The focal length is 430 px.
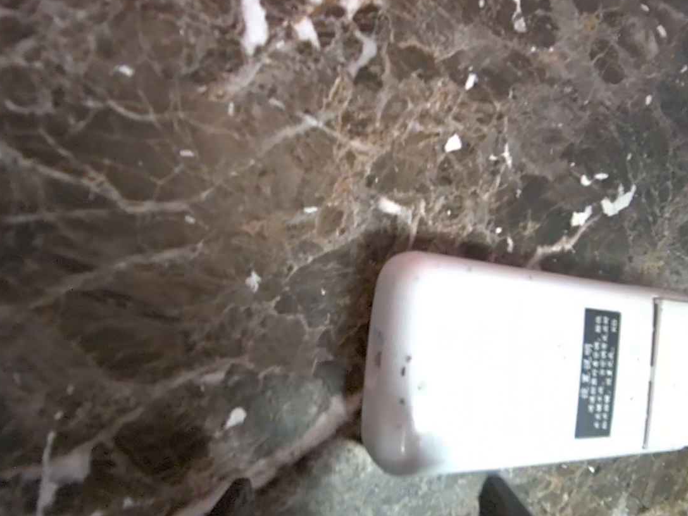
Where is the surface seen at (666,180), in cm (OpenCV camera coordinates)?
(13.5, -3.0, 17.2)

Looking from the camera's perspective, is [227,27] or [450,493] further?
[450,493]

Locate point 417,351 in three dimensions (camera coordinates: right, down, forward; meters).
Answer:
(0.018, 0.022, 0.106)

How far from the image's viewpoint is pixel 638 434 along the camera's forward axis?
138 millimetres

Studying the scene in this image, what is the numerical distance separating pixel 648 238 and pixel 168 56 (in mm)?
181

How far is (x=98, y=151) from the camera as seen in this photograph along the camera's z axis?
0.09 m

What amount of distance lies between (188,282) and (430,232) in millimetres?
69

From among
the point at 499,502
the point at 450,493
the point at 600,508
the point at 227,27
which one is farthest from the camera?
the point at 600,508

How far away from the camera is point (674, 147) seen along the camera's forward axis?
17.4 cm

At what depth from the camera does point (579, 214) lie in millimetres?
152

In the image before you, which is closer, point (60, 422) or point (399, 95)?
point (60, 422)

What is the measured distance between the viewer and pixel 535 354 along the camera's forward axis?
4.72 inches

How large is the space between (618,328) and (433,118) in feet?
0.28

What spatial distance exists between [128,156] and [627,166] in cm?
17.3

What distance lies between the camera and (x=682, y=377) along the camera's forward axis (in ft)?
0.48

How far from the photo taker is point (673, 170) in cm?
17.4

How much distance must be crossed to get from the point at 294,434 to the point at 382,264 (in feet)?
0.16

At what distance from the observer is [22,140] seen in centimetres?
8.9

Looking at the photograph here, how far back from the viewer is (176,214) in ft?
0.33

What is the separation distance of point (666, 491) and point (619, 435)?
0.07 metres

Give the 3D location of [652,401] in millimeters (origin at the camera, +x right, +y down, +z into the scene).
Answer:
(105, 45, 140)

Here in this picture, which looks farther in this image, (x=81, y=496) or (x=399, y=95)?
(x=399, y=95)

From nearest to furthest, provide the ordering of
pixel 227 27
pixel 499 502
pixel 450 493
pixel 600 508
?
1. pixel 499 502
2. pixel 227 27
3. pixel 450 493
4. pixel 600 508
